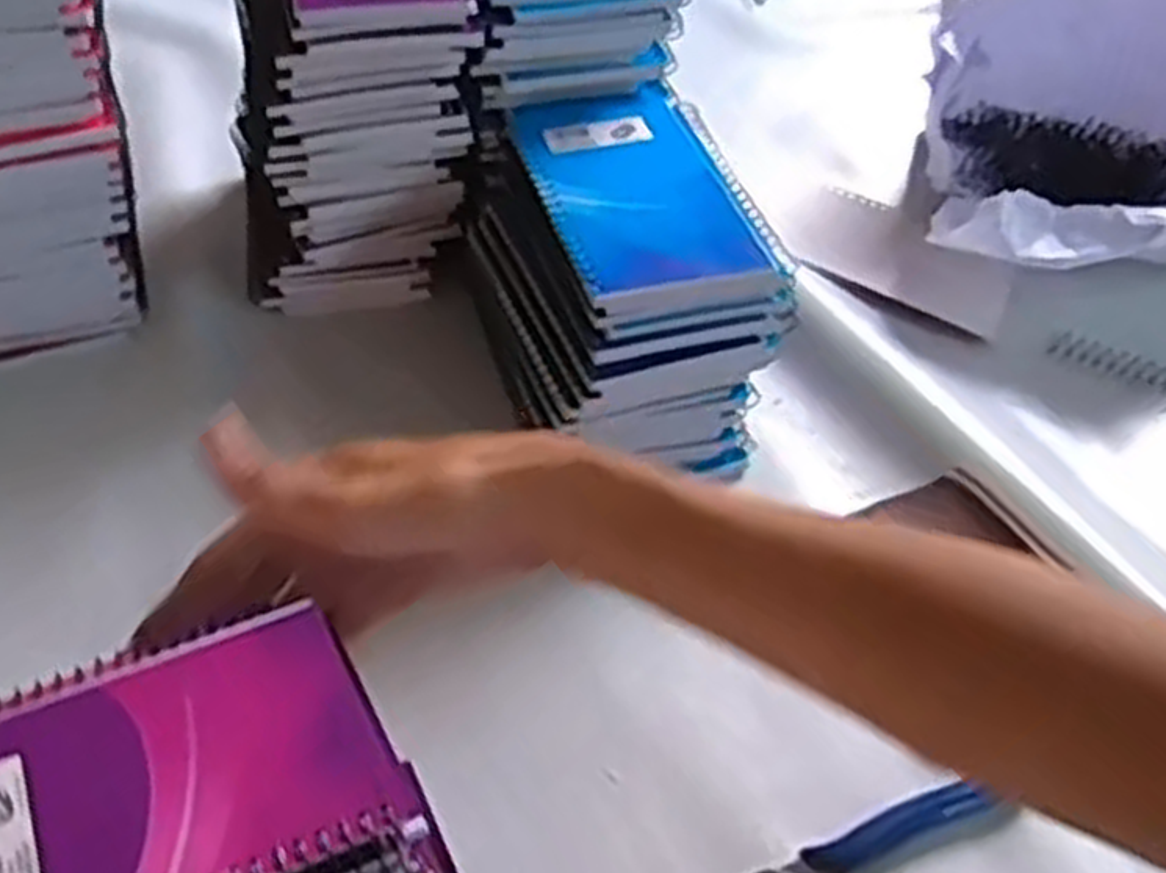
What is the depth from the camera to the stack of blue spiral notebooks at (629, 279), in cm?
57.7
